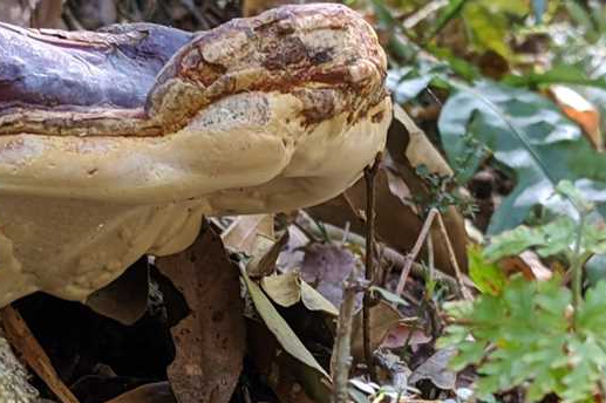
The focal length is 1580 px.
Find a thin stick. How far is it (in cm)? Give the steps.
Position in the image: (368, 258)
Endpoints: (366, 368), (375, 155)
Apparent size = sqrt((375 - 366)**2 + (368 - 155)**2) = 213 px
Actual size ~ 7.2 cm
Distance = focal length * actual size / apparent size = 1580 * 7.2 / 213 = 53.4 cm
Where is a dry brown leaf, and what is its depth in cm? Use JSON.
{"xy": [208, 345], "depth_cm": 52.9}
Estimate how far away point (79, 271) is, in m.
0.493
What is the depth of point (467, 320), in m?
0.379
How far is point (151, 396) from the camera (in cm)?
52.7
